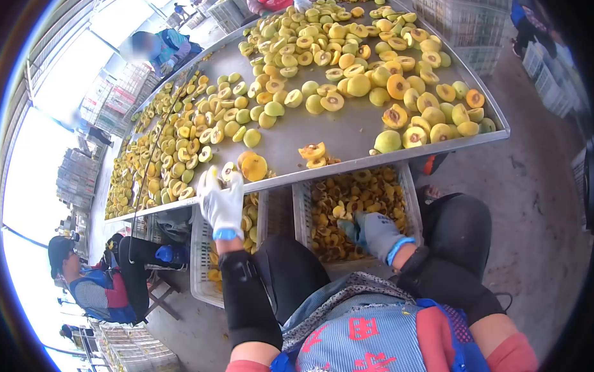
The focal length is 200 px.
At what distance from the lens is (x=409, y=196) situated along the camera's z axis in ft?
1.626

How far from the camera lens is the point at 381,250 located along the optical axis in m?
0.326

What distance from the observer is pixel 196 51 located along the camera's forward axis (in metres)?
1.253

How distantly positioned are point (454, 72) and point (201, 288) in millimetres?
1252

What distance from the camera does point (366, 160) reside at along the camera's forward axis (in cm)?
37.6

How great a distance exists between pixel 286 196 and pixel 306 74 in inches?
19.21

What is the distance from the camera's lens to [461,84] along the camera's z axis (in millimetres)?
350

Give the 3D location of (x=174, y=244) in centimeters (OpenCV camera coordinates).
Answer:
(-75.0, 35.7, 100.5)

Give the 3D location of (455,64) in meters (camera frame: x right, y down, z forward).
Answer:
(0.491, -0.376, 0.373)

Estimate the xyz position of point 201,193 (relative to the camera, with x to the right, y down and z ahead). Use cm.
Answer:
(-21.0, 1.6, 39.9)

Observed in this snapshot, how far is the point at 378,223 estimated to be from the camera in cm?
35.5

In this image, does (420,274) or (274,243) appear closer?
(420,274)

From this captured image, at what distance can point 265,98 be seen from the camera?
610mm

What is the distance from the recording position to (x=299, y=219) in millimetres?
584

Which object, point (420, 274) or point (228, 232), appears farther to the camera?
point (228, 232)

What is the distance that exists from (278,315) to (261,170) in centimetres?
36.7

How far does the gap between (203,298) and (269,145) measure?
0.658 m

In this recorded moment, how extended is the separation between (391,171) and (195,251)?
0.837 meters

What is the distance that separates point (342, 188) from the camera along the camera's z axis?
2.213 ft

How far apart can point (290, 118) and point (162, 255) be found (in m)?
0.925
